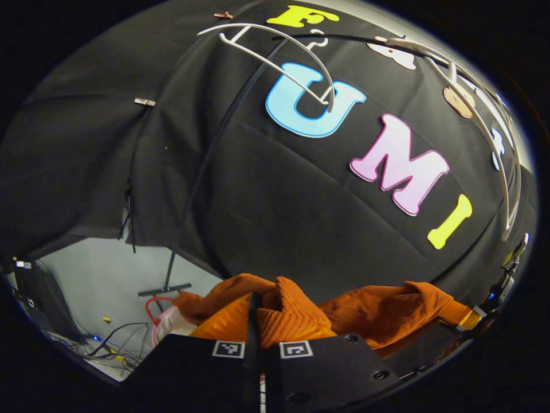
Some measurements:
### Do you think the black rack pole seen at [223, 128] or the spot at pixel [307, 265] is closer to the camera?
black rack pole seen at [223, 128]

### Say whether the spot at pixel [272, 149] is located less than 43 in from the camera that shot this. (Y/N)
Y

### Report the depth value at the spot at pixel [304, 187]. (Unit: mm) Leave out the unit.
648

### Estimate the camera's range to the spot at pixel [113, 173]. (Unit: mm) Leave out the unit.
609

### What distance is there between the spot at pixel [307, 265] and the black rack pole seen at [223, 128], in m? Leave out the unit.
0.671

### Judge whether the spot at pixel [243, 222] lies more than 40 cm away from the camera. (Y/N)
Y

